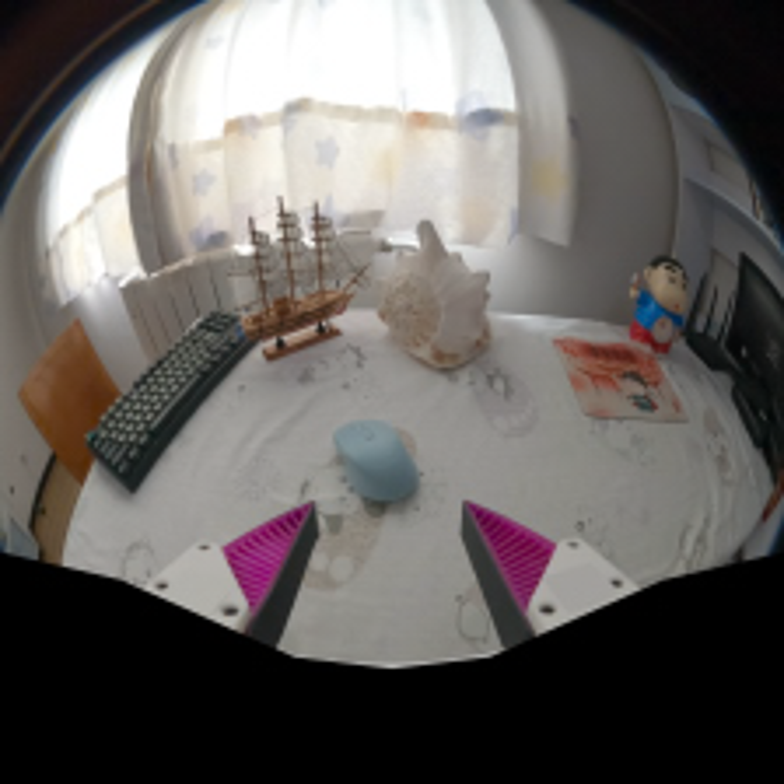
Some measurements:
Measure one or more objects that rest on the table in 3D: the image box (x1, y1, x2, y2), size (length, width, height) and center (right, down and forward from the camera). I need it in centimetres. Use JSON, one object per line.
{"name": "blue computer mouse", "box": [332, 420, 420, 504], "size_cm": [8.9, 5.5, 3.5], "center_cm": [-1.9, 6.6, 28.7]}

